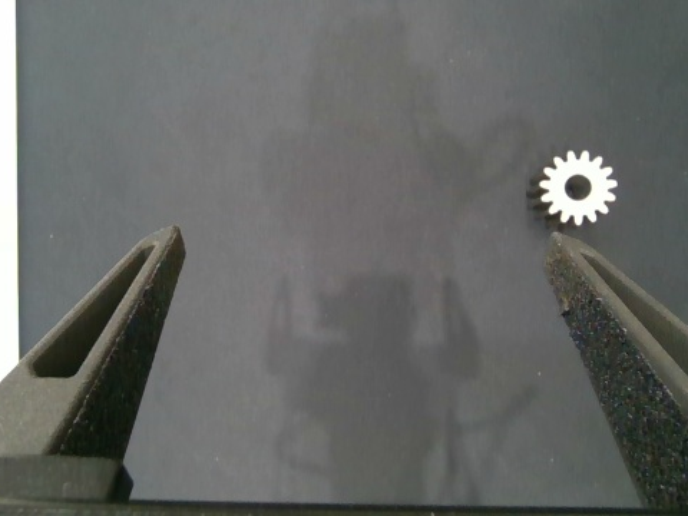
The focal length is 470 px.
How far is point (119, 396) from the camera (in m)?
0.08
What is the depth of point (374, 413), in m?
0.30
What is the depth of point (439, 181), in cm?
29.8
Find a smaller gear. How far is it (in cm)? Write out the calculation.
Position in the image: (572, 194)
Endpoints: (546, 217), (601, 167)
Apparent size = sqrt((601 - 546)^2 + (217 - 167)^2) = 74 px
Real size ≈ 4.2 cm
Depth = focal length * real size / apparent size = 470 * 4.2 / 74 = 26.7 cm
